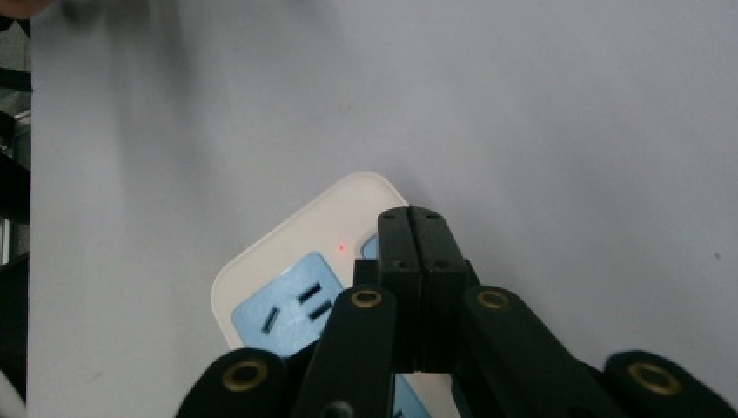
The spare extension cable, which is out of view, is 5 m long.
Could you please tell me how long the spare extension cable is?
The spare extension cable is 5 m long.

Estimate the distance from the camera to the small red light at [342, 246]. Round it.
Roughly 5 inches from the viewpoint.

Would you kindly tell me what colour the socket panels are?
The socket panels are light blue.

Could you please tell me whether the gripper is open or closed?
It is closed.

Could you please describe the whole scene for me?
A black gripper reaches over a white power strip with blue socket panels, which rests on a plain, light grey surface. A small red light is glowing on the power strip. Some dark, indistinct objects can be seen beyond the surface along the left edge.

What's the camera depth reading for the strip at [298, 253]? Round it.
The strip at [298, 253] sits about 5 inches away.

